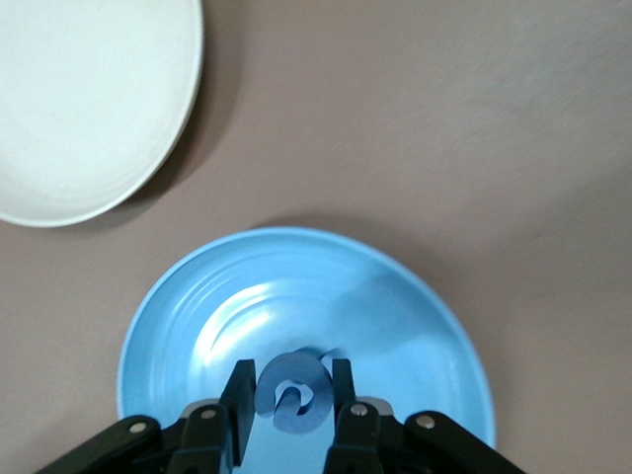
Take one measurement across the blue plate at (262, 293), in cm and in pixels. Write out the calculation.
Real size ≈ 17.4 cm
Edges: (134, 321), (469, 341)
Size in pixels = sqrt((469 - 134)^2 + (341 - 321)^2) = 336 px
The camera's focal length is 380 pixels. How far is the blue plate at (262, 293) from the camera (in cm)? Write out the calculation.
Depth = focal length * real size / size in pixels = 380 * 17.4 / 336 = 19.7 cm
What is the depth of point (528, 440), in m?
0.19
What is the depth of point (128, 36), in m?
0.22
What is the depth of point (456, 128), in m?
0.18
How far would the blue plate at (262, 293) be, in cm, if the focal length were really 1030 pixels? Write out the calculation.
Depth = focal length * real size / size in pixels = 1030 * 17.4 / 336 = 53.3 cm
